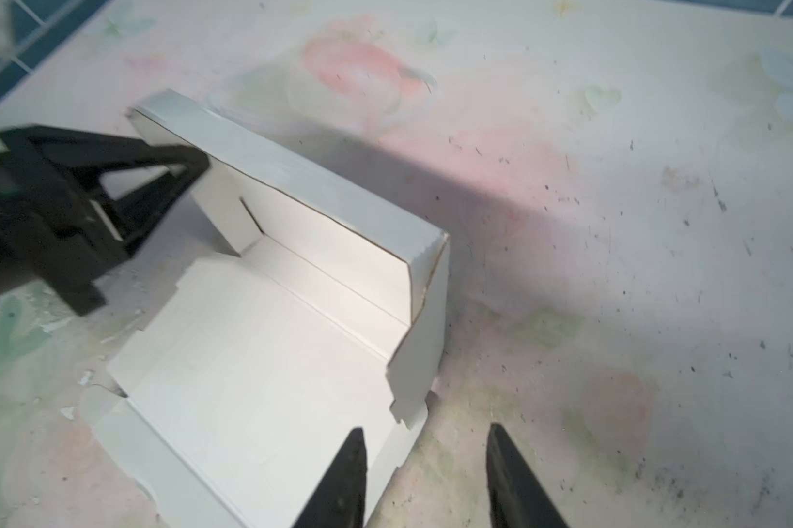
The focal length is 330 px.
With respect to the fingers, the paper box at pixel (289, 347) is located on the left.
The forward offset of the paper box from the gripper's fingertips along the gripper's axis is 14.0 centimetres.
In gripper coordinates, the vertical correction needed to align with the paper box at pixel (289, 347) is 9.0 centimetres down.
